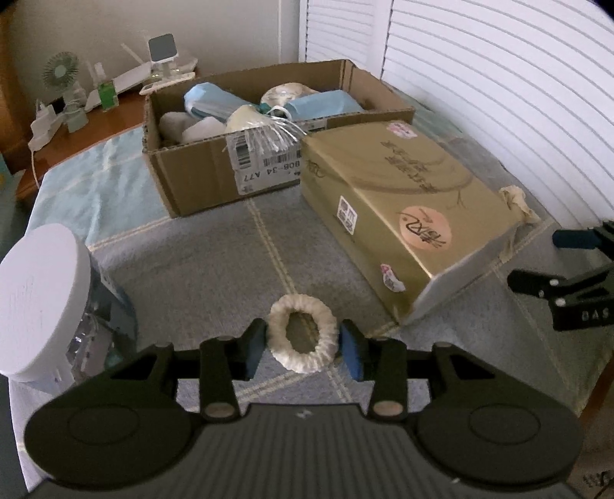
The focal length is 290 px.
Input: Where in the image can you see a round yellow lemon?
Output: There isn't a round yellow lemon in this view.
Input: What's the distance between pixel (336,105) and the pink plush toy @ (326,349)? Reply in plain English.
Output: I don't see any pink plush toy in this image.
